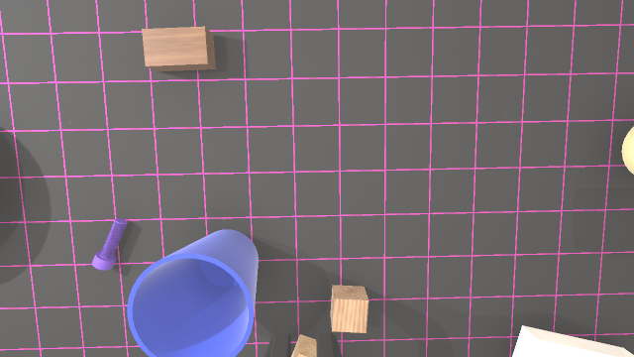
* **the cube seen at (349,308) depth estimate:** 282 millimetres
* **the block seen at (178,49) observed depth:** 262 millimetres
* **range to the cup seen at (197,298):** 276 millimetres
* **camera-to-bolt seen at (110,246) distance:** 289 millimetres
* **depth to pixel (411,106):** 291 millimetres
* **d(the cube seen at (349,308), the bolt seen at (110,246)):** 198 millimetres
